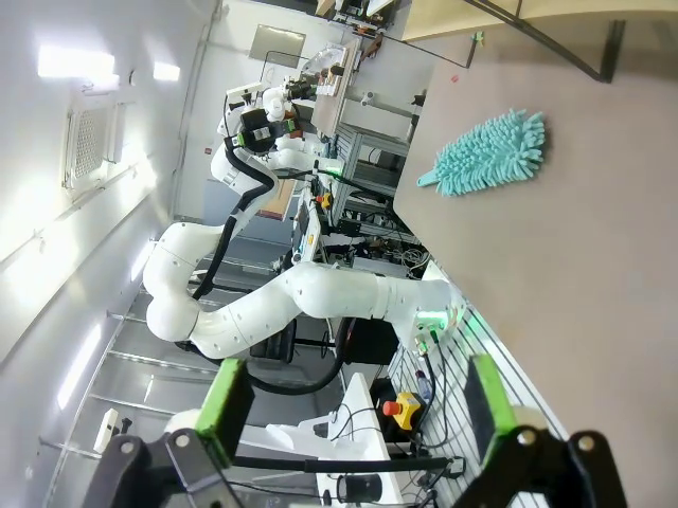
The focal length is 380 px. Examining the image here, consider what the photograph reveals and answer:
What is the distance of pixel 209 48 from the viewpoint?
4.650 meters

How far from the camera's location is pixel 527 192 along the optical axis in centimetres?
52.0

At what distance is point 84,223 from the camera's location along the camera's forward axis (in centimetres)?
277.8

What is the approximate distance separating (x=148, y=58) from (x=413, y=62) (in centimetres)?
279.0

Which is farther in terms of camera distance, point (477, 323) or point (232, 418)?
point (477, 323)

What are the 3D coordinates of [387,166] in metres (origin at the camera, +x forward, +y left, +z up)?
(2.959, -0.376, 0.753)

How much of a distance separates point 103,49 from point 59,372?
9.204 feet

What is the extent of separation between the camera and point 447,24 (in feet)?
1.604

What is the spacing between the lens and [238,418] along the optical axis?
128mm

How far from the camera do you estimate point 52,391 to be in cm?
240.1

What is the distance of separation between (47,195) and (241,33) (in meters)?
3.775

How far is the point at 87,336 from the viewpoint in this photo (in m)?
3.046

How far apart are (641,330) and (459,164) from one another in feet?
1.488

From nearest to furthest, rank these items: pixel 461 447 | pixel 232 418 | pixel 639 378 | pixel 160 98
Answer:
1. pixel 232 418
2. pixel 639 378
3. pixel 461 447
4. pixel 160 98

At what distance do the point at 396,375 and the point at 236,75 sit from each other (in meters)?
5.127

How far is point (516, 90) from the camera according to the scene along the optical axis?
0.560 metres

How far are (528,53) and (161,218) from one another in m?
5.082

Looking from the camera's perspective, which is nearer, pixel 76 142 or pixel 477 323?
pixel 477 323

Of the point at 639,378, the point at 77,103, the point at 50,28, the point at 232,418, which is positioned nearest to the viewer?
the point at 232,418

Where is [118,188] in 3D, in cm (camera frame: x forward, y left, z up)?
(332.2, 220.9, 72.4)

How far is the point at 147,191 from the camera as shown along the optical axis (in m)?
4.186

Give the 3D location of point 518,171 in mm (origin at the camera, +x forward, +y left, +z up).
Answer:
(513, -264, 132)

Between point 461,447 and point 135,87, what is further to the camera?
point 135,87
